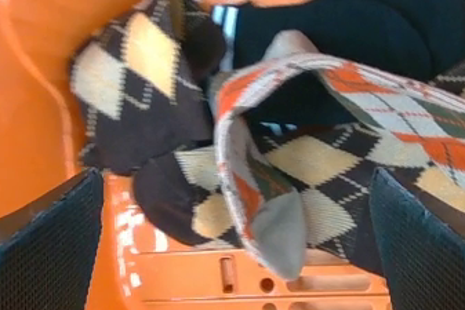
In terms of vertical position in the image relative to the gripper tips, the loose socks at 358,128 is further up.
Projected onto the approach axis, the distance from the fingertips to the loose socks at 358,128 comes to 5 inches.
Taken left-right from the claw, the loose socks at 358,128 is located 3 inches to the right.
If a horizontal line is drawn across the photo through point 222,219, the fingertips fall above it.
